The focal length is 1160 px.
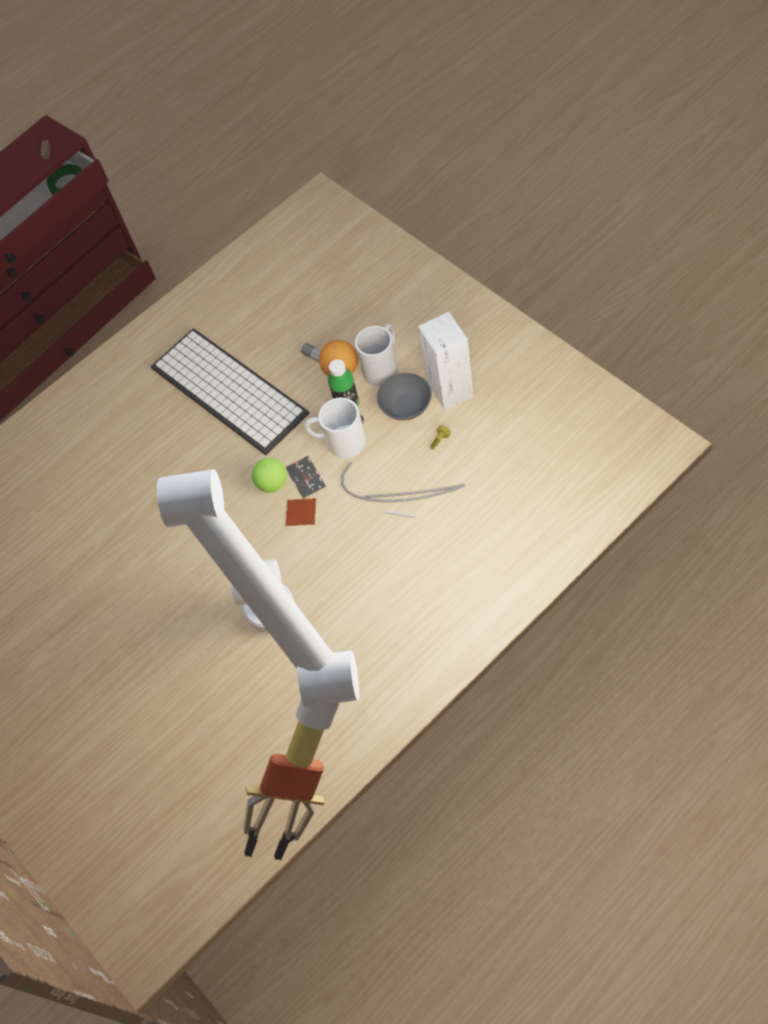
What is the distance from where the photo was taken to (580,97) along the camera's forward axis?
387.4cm

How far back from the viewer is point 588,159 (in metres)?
3.73

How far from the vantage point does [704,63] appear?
12.717 ft

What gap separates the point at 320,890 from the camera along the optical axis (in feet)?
8.95

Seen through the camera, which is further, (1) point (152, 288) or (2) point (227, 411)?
(1) point (152, 288)

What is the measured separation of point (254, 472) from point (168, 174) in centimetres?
203.7

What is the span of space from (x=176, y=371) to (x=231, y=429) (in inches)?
7.75

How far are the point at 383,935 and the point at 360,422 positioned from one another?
3.950 feet

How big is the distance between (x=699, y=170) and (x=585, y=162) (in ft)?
1.17

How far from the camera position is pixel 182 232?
381.2 centimetres

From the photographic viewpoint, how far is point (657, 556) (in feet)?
9.94

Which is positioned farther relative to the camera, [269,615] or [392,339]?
[392,339]

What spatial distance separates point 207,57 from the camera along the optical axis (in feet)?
13.84

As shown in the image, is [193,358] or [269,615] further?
[193,358]

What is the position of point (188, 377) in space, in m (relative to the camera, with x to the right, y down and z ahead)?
(-0.415, -0.285, 2.469)

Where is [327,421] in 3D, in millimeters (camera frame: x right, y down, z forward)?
(-113, -181, 2327)

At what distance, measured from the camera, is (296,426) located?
7.838 feet
